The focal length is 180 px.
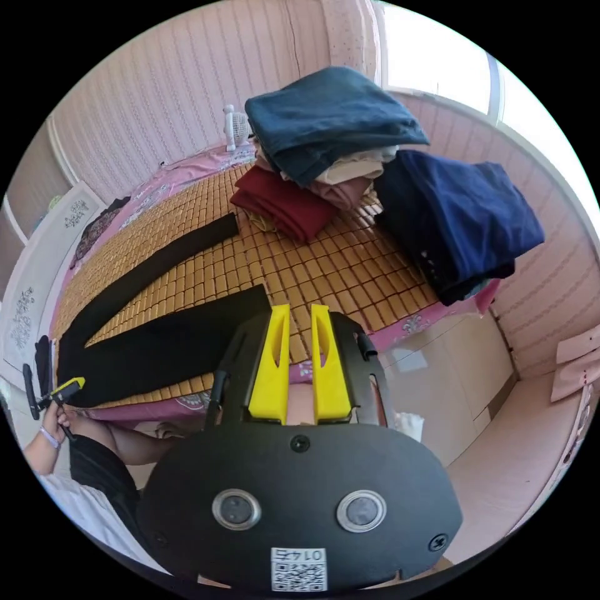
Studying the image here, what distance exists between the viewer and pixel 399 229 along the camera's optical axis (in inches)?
11.00

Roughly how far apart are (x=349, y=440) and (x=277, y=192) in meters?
0.407

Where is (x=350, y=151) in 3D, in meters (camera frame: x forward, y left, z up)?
(0.245, -0.090, 0.287)

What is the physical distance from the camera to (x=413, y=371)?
2.435 feet

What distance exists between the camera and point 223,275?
1.158ft

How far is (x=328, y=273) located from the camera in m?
0.331

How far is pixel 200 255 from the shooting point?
1.285 ft

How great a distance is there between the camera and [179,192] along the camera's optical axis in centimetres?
65.4

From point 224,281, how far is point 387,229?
0.391m

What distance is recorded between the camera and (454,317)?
84.8cm

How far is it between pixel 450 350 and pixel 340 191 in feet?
3.327

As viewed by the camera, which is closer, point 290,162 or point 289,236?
point 290,162

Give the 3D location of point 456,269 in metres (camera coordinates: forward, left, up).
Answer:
(0.180, -0.212, 0.050)

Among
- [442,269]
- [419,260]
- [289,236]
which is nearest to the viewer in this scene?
[442,269]

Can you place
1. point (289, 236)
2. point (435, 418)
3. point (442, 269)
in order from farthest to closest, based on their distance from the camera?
point (435, 418)
point (289, 236)
point (442, 269)

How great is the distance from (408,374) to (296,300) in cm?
77.5

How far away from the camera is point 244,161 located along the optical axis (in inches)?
28.16

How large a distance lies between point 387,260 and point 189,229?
0.575m

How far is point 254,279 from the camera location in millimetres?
339

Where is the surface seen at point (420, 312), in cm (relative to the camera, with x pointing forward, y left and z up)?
(28.7, -22.5, -1.4)

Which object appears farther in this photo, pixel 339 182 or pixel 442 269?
pixel 339 182

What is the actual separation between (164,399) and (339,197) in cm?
53.0

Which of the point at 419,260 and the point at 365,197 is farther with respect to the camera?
the point at 365,197
